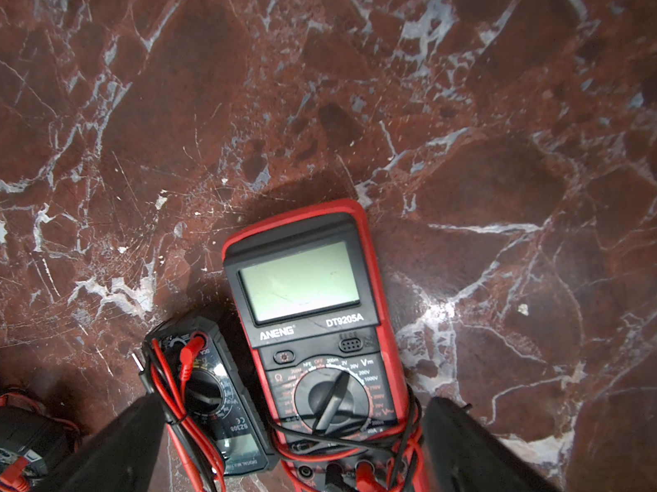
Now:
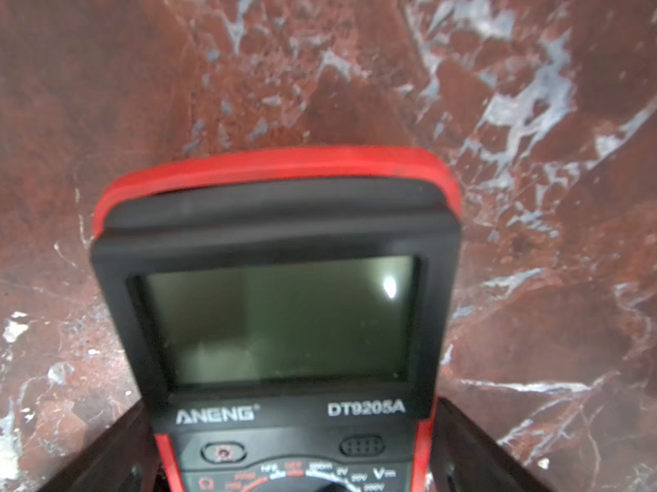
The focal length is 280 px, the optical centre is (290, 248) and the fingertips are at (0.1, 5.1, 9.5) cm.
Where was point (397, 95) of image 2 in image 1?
[349, 35]
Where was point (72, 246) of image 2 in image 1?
[191, 147]
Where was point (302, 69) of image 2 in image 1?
[298, 32]
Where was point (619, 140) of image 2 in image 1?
[496, 32]
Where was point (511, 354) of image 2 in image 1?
[464, 200]
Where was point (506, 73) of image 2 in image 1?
[409, 9]
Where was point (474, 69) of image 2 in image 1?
[390, 11]
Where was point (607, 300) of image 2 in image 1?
[529, 147]
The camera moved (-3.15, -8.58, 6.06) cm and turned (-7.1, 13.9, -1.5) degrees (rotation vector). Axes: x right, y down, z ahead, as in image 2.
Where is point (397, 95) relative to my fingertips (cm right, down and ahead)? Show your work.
Same point in image 1: (349, 35)
Lens distortion: small, but non-square pixels can throw off triangulation
Estimated depth: about 8.1 cm
Right of the camera: about 3.1 cm
Down from the camera: about -4.1 cm
Offset = (right, down, depth) - fingertips = (3.1, -4.1, 8.1) - (0.1, 5.1, 9.5) = (3.0, -9.2, -1.4) cm
Between the fingers? no
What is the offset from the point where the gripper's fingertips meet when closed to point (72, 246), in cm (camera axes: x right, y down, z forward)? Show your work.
Same point in image 1: (191, 147)
Lens distortion: small, but non-square pixels can throw off triangulation
Estimated depth: about 9.4 cm
Right of the camera = (x - centre x) * depth / focal length = (72 - 290) * 9.4 / 280 = -7.3 cm
Down from the camera = (y - centre y) * depth / focal length = (246 - 248) * 9.4 / 280 = -0.1 cm
Offset = (right, down, depth) - fingertips = (-7.3, -0.1, 9.4) - (0.1, 5.1, 9.5) = (-7.4, -5.2, -0.1) cm
Between the fingers? no
